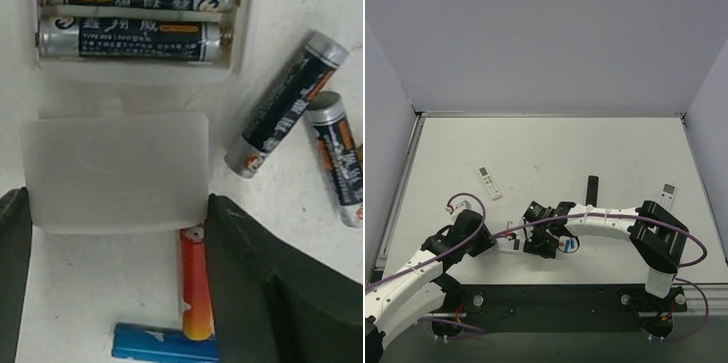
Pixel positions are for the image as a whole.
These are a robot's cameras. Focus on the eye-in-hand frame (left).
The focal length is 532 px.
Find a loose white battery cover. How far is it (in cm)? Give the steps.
Location: (117, 171)
Opposite edges: (25, 179), (209, 169)
Size in pixels = sqrt((209 - 25)^2 + (179 - 169)^2) = 184 px
Actual size ≈ 5.4 cm
Depth = focal length * actual size / size in pixels = 532 * 5.4 / 184 = 15.6 cm
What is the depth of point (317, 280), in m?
0.085
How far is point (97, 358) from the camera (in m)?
0.197
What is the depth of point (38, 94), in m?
0.145
